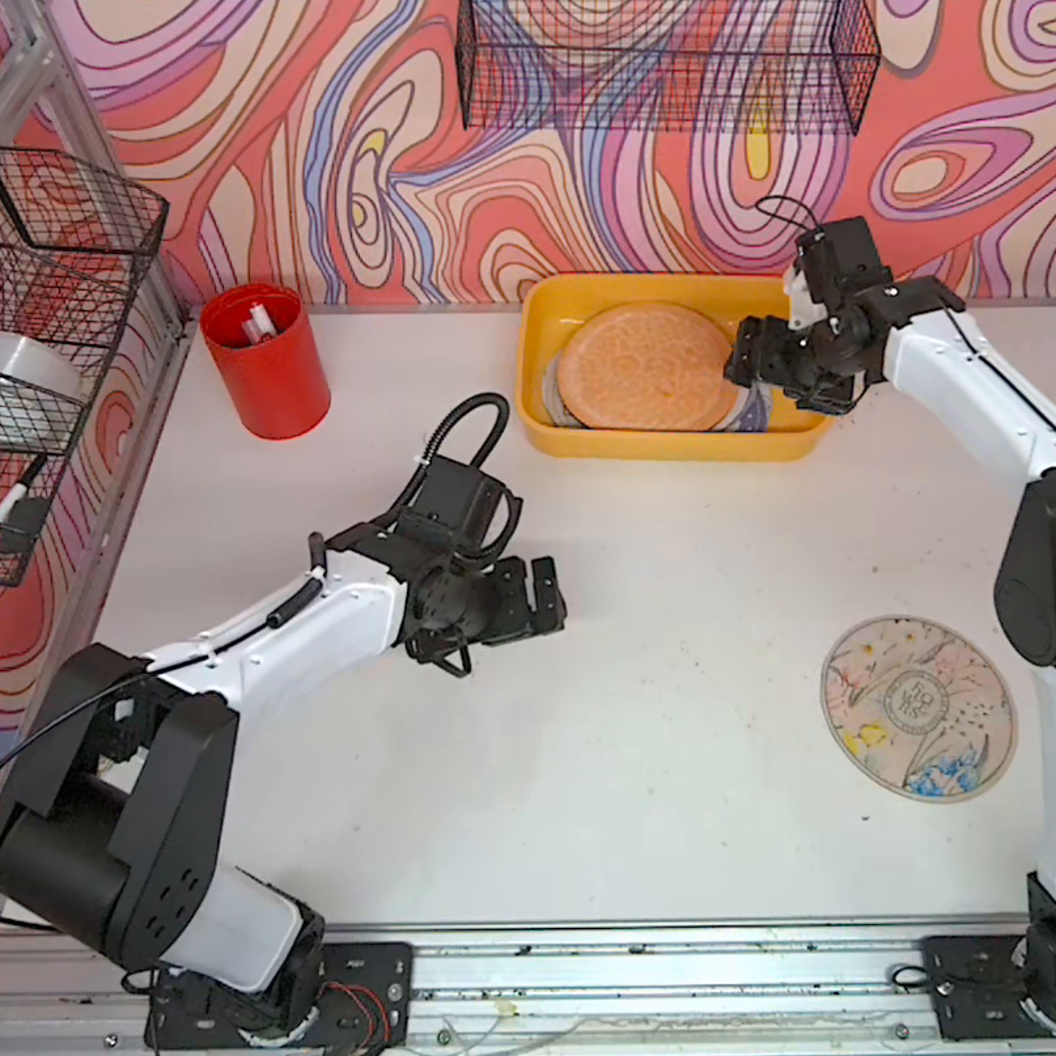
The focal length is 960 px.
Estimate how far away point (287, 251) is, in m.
1.202
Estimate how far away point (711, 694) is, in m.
0.917
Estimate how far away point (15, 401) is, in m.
0.720
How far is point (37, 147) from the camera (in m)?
0.829
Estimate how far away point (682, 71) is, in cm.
103.5
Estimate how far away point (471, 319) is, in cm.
126.4
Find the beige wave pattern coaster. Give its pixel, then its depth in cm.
(914, 705), 89.8 cm
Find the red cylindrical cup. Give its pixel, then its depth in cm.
(264, 340), 102.0 cm
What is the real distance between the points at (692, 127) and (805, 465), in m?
0.400
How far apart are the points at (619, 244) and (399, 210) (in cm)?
27.3
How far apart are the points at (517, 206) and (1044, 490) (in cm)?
74.5
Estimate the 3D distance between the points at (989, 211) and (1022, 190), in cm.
4.2
